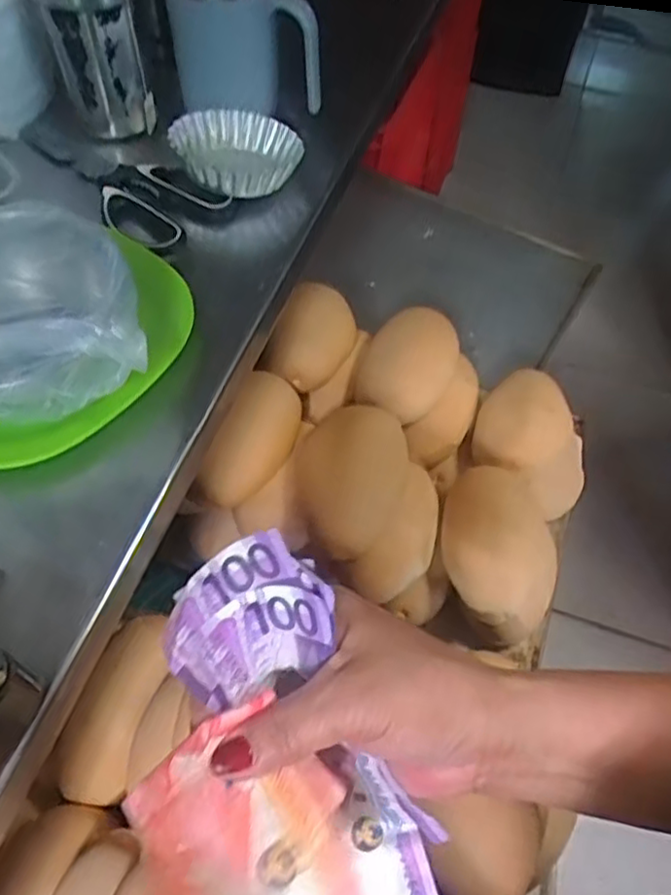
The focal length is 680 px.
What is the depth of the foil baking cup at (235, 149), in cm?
53.4
